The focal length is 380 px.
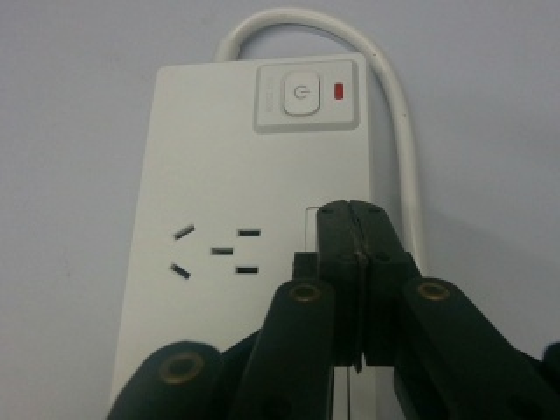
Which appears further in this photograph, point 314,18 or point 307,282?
point 314,18

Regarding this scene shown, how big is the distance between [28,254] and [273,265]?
11.9 cm

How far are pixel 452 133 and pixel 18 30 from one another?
0.23 m

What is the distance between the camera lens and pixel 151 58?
0.19 m

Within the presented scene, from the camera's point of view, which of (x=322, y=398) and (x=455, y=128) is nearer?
(x=322, y=398)

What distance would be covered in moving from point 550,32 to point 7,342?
263 millimetres

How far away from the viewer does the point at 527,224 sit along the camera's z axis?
13.4 cm

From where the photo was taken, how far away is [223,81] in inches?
5.86

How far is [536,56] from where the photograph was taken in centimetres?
15.0

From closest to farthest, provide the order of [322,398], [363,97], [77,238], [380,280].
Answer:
1. [322,398]
2. [380,280]
3. [363,97]
4. [77,238]

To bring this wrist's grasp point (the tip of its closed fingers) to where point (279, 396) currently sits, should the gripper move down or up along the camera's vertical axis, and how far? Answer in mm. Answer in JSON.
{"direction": "down", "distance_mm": 19}

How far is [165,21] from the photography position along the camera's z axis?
197 millimetres

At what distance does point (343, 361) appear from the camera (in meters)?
0.08

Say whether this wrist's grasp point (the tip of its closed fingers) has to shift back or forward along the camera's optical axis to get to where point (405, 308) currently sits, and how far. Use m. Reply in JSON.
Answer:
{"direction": "back", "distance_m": 0.043}

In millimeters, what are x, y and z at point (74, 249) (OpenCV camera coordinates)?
(-88, 17, 172)

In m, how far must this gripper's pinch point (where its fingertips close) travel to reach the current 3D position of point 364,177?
0.03

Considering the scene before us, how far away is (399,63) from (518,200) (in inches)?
2.99

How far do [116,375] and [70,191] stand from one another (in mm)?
92

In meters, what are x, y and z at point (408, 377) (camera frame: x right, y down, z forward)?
(0.024, 0.031, 0.068)

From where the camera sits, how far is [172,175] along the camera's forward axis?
0.470 feet

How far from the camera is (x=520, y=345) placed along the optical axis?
0.12 m

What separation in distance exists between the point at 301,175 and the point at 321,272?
0.195 ft

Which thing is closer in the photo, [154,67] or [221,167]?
[221,167]

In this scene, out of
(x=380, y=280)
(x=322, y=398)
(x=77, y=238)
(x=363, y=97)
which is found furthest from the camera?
(x=77, y=238)

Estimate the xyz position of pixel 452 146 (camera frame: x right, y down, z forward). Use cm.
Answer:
(7.0, -2.6, 14.8)

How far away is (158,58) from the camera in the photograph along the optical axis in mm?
191

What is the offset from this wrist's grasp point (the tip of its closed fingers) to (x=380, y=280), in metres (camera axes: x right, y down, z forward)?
(0.001, 0.008, -0.037)
